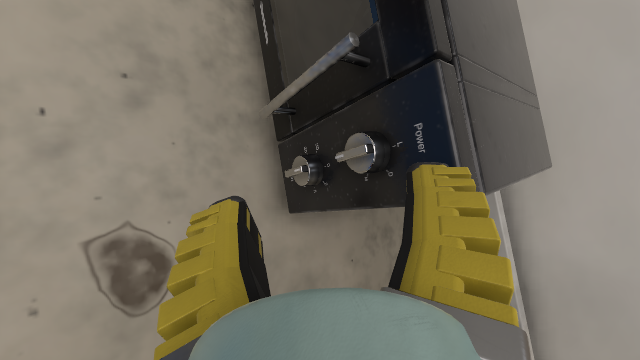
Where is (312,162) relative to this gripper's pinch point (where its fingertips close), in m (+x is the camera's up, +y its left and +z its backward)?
(0.038, 0.013, -0.169)

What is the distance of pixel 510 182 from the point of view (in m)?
0.239

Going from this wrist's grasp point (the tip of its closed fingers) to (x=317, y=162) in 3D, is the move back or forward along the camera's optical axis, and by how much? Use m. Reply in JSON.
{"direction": "forward", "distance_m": 0.172}

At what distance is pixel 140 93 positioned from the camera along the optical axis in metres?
0.287

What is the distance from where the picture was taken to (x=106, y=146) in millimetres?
262

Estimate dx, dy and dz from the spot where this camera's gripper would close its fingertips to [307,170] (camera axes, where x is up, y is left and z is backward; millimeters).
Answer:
(28, 18, -162)

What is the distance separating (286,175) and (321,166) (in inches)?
1.79

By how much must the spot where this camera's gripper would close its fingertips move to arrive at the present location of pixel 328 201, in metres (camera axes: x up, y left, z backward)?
(-0.009, -0.006, -0.176)

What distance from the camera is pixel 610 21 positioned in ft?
1.219

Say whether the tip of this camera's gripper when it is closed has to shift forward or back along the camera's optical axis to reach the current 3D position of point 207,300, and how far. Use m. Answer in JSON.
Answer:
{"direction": "back", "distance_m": 0.050}

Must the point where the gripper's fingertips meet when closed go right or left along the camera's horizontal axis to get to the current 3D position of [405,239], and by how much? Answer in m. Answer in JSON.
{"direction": "right", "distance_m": 0.023}

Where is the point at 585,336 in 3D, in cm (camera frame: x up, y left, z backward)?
(-27.9, -47.3, -42.9)

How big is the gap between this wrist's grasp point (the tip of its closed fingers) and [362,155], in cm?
10.1

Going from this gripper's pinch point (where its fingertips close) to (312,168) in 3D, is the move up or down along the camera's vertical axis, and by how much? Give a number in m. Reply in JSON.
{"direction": "up", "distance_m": 0.031}

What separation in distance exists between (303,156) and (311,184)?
0.036 meters

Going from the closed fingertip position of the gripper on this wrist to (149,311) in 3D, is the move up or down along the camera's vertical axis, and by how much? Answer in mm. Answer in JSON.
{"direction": "down", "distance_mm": 127}

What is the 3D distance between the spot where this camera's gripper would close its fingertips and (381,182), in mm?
126

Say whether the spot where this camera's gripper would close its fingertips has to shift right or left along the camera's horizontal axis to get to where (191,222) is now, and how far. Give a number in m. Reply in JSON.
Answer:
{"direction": "left", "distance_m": 0.061}

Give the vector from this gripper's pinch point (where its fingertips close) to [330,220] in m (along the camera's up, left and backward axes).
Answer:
(-0.057, -0.015, -0.322)

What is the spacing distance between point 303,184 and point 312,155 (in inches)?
1.47
